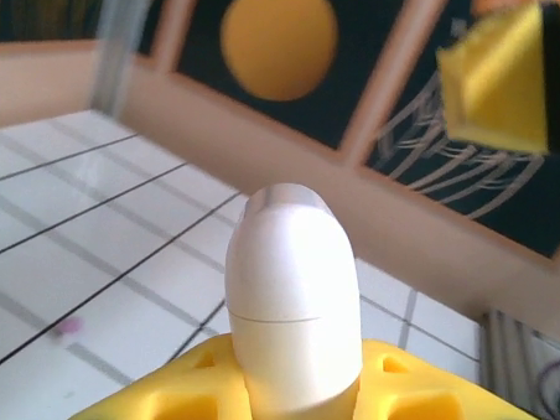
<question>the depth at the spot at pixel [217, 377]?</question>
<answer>Approximately 0.075 m</answer>
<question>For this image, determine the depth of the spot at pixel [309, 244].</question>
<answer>Approximately 0.075 m</answer>
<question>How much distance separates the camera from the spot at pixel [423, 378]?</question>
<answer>Approximately 0.076 m</answer>
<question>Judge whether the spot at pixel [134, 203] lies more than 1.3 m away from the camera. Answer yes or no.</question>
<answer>No</answer>
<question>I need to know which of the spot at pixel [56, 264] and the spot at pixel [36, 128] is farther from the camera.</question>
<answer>The spot at pixel [36, 128]</answer>
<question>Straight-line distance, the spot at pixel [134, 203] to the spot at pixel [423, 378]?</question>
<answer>Approximately 0.598 m</answer>
